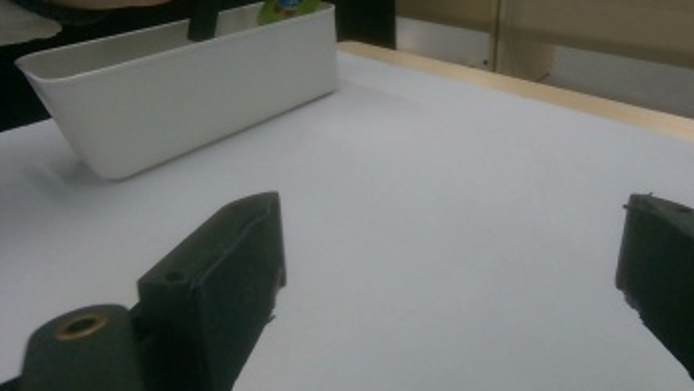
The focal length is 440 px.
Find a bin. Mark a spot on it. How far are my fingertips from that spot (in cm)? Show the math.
Where the fingertips would meet: pixel (444, 219), depth: about 11.2 cm
Bin: pixel (175, 87), depth: about 36.8 cm
Forward = object depth - fingertip depth = 36.8 - 11.2 = 25.6 cm
Right of the fingertips: about -20.8 cm
Down from the fingertips: about -9.4 cm
Total distance = sqrt(forward^2 + right^2 + down^2) = sqrt(25.6^2 + (-20.8)^2 + (-9.4)^2) = 34.3 cm
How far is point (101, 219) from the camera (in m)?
0.33
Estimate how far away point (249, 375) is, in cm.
22.2
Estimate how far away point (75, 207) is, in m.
0.34
